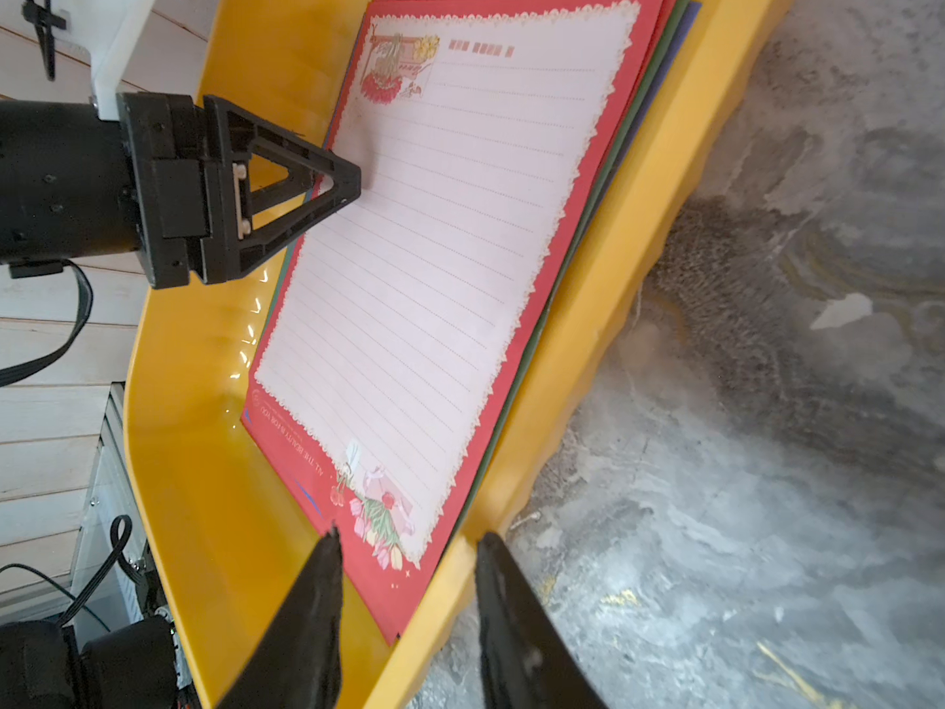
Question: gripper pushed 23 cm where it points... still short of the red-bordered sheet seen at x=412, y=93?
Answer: no

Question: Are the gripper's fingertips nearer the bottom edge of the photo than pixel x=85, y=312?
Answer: Yes.

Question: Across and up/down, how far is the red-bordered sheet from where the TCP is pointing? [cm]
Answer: Shift 0.2 cm to the left and 8.0 cm up.

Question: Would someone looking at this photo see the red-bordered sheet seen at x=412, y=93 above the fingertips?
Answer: Yes.

